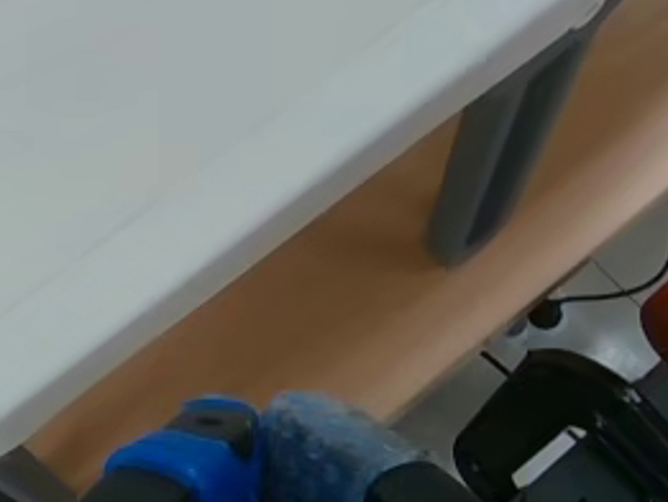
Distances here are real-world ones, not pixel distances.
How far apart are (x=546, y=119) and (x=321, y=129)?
0.488 feet

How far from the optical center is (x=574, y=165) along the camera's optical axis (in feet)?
1.765

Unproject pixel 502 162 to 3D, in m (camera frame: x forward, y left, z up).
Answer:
(0.431, -0.066, 0.034)

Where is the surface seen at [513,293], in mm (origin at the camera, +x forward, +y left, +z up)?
(512, -85, -22)

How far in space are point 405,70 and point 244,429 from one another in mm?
190

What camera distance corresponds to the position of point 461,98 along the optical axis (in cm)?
31.3

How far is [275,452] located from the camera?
0.410 feet

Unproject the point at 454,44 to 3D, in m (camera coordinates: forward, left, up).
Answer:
(0.301, -0.032, 0.056)

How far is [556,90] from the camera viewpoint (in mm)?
390

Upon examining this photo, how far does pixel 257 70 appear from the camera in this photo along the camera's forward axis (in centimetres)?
29.4

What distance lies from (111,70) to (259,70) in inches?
1.66

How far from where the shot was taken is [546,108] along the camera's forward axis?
1.313 ft

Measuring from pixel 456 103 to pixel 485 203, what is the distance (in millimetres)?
148

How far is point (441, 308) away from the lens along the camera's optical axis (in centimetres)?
50.5

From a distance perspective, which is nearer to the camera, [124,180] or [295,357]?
[124,180]

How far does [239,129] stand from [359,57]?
4.0 cm

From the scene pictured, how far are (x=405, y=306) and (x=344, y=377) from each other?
4.7 centimetres

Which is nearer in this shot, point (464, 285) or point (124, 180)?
point (124, 180)

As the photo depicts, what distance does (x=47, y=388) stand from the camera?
261 millimetres

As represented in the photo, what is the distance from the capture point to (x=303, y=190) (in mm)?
285
